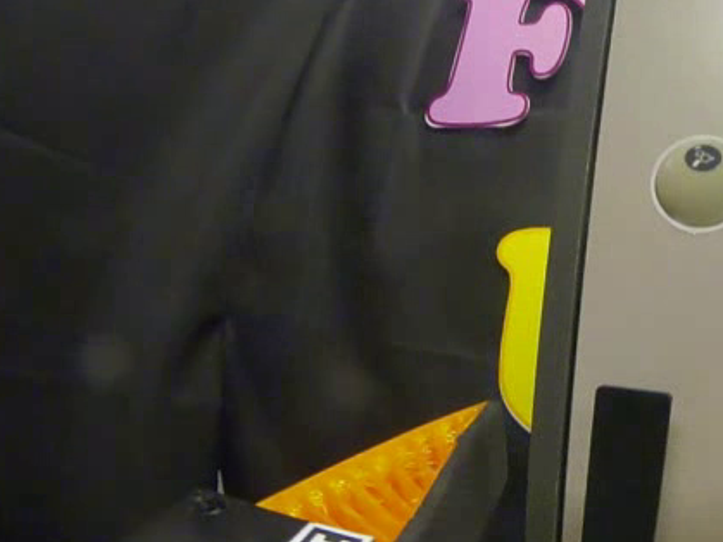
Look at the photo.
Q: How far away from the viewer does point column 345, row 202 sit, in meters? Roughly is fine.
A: 1.00m.
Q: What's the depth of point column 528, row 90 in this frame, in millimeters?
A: 752mm.
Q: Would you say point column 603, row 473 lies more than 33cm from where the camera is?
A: No.
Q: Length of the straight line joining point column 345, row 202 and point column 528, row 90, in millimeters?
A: 398mm.
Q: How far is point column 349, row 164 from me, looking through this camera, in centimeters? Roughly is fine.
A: 101cm.
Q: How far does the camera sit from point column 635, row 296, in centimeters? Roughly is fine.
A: 22cm.
